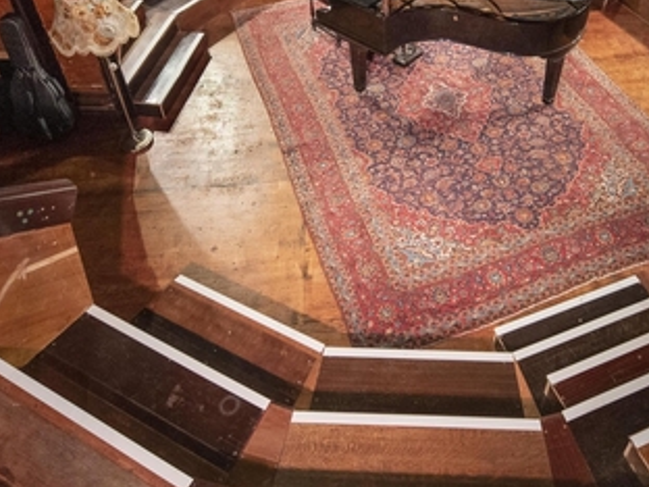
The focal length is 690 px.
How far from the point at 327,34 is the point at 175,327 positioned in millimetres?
3106

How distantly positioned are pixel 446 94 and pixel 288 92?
1187 millimetres

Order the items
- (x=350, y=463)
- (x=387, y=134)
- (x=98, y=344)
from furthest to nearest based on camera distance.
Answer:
(x=387, y=134) → (x=98, y=344) → (x=350, y=463)

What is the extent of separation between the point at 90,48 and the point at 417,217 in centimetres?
222

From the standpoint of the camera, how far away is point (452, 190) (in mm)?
4397

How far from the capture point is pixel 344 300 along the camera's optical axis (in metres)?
3.92

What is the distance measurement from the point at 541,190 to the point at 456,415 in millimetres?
2014

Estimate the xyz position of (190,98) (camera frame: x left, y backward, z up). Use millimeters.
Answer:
(962, -5164, 1097)

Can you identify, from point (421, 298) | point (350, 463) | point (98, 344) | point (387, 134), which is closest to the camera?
point (350, 463)

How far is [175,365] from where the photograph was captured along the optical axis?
2.91 meters

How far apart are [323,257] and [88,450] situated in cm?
198

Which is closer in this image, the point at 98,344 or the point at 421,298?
the point at 98,344

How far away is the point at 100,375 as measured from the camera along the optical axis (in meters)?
2.91

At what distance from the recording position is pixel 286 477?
252cm

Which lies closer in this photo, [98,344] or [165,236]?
[98,344]

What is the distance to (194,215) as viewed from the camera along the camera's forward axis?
439cm

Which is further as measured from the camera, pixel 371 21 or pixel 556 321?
pixel 371 21

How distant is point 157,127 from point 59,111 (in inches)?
24.4

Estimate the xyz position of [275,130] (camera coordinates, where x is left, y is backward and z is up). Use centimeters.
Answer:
(32, -488, 82)

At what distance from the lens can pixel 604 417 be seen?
247cm

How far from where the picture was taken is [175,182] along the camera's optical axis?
4.60 m

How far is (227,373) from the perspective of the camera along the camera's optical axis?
320 cm

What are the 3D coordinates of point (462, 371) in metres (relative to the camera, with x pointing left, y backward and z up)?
(-0.61, -3.03, -0.53)
